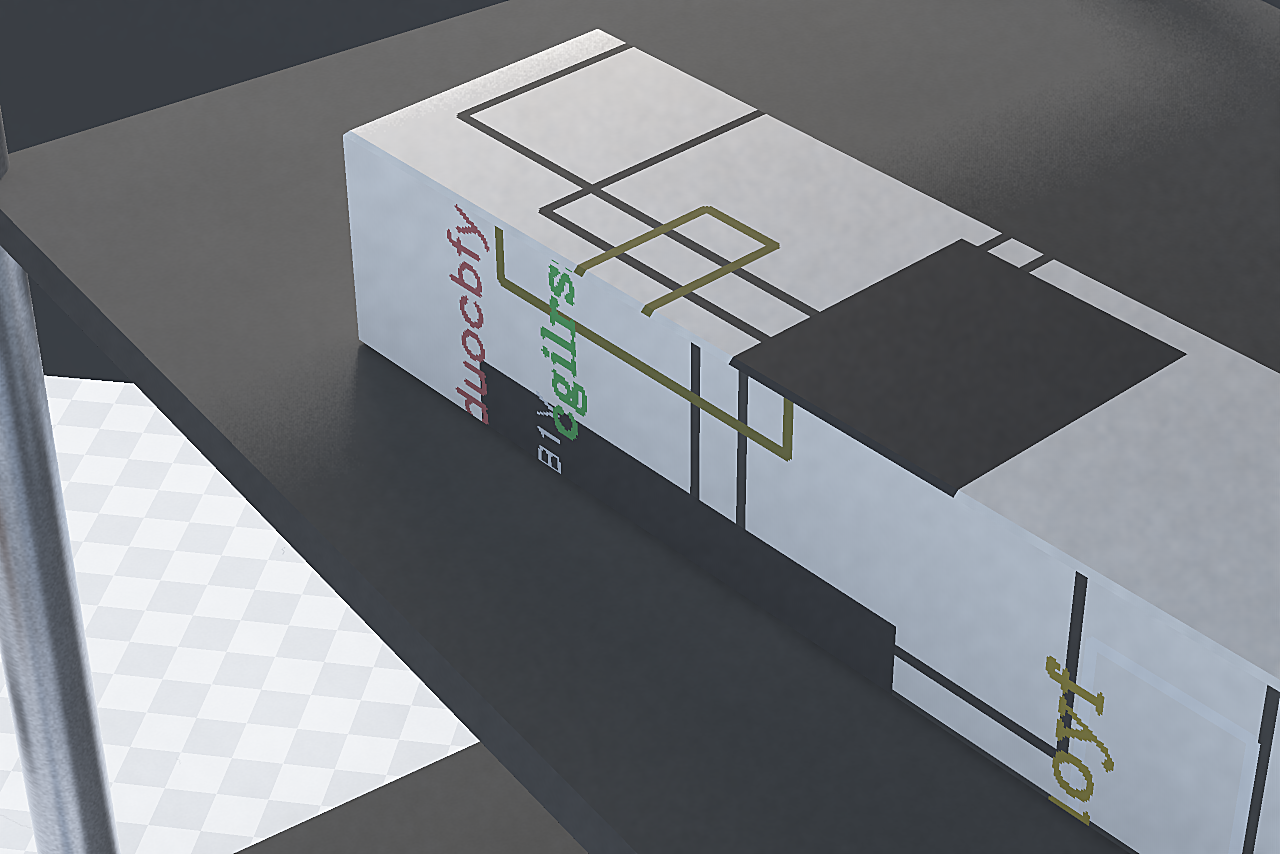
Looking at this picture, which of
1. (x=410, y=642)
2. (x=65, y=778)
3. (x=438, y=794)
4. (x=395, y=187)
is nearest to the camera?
(x=410, y=642)

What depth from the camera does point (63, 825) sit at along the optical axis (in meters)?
0.54

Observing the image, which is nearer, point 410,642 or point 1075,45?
point 410,642

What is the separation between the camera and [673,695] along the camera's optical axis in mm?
349

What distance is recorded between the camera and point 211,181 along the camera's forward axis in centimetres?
45.9

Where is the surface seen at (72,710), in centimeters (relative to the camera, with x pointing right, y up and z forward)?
(-11.1, -5.5, 52.5)

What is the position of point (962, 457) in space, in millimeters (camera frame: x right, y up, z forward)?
(39, -4, 328)

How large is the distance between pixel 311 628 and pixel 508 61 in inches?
8.22

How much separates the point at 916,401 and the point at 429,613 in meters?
0.07

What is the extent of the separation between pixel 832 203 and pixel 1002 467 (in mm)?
65

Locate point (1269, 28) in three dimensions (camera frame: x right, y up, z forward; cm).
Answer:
(11.7, 7.4, 50.3)

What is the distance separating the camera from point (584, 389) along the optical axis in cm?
37.4

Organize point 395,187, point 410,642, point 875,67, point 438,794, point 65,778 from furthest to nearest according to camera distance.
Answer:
point 438,794
point 65,778
point 875,67
point 395,187
point 410,642

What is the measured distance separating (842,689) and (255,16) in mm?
580

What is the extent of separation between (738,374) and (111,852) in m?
0.26

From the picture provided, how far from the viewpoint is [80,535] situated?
690 millimetres

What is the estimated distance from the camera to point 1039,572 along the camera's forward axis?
316mm

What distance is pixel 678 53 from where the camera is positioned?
0.50 m

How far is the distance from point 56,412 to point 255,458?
35.7 centimetres

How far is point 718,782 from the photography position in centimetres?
33.6

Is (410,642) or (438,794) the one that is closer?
(410,642)

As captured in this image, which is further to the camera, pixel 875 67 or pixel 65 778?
pixel 65 778

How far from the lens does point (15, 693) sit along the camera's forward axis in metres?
0.52
